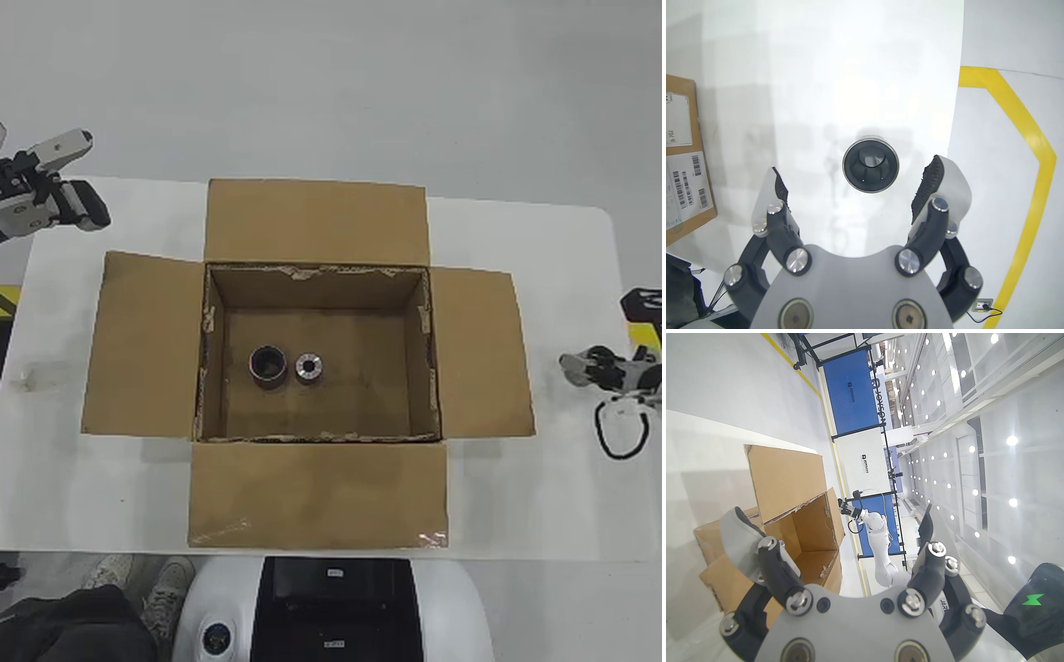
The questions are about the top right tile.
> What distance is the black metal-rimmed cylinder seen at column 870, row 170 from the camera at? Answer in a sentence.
Relative to the camera, the black metal-rimmed cylinder seen at column 870, row 170 sits at a depth of 0.137 m.
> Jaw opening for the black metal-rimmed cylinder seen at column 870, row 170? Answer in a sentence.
To grasp the black metal-rimmed cylinder seen at column 870, row 170, the gripper must open about 0.049 m.
